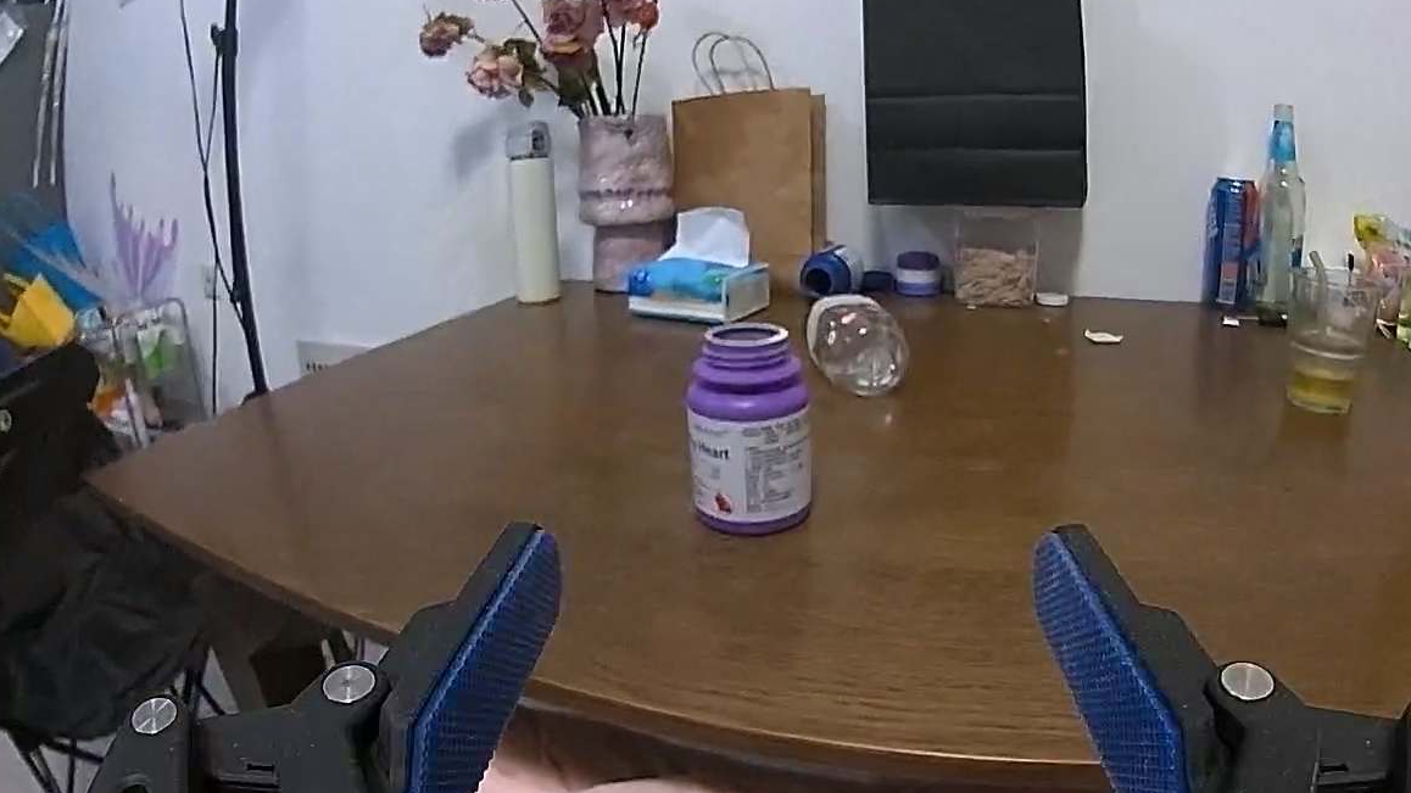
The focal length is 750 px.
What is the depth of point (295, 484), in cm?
41.2
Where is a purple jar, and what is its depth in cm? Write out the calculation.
Pixel: (749, 394)
Edges: (688, 431), (808, 426)
Size in the image = sqrt((808 - 688)**2 + (431 - 426)**2) = 120 px
True size ~ 6.0 cm
Distance = focal length * true size / size in the image = 750 * 6.0 / 120 = 37.5 cm
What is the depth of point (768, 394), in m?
0.364
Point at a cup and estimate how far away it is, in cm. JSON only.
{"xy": [1332, 306], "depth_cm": 48.0}
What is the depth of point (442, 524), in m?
0.378
